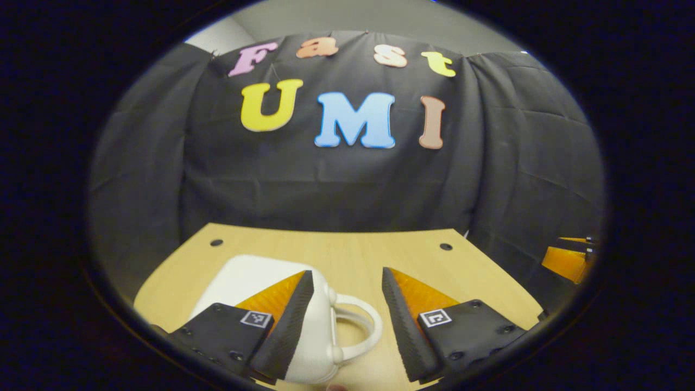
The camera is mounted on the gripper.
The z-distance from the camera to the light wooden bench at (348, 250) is 59.4 centimetres.
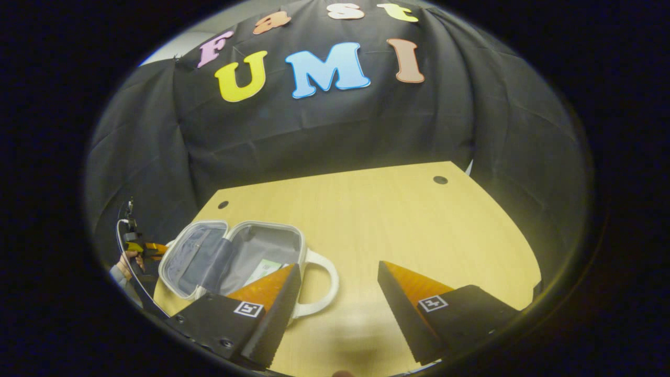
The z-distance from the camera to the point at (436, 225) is 36.7 centimetres.
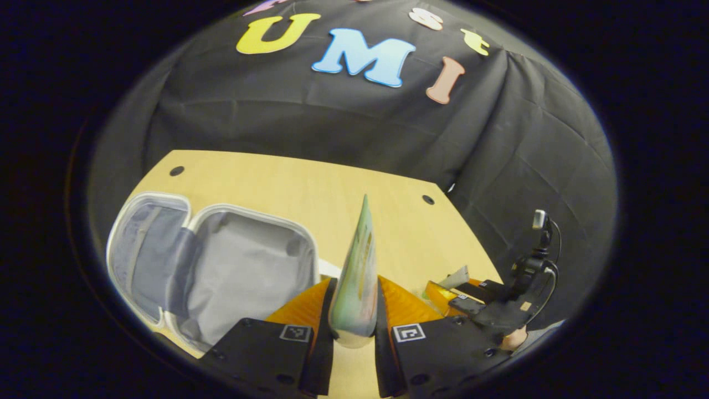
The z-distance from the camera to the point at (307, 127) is 75.9 centimetres.
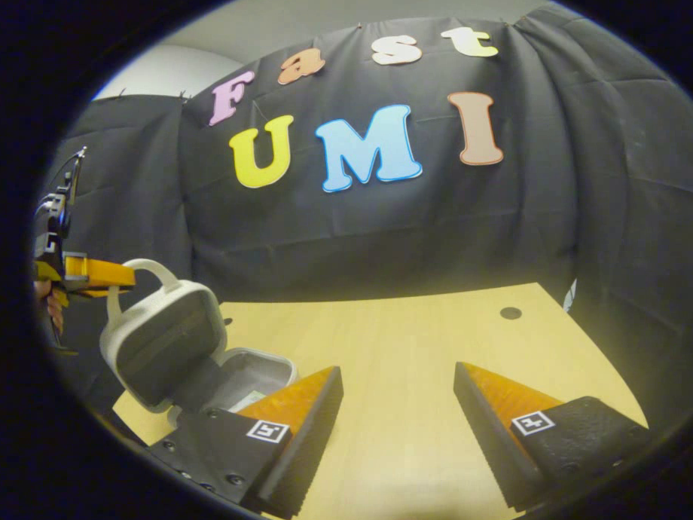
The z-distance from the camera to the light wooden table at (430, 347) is 44.4 centimetres.
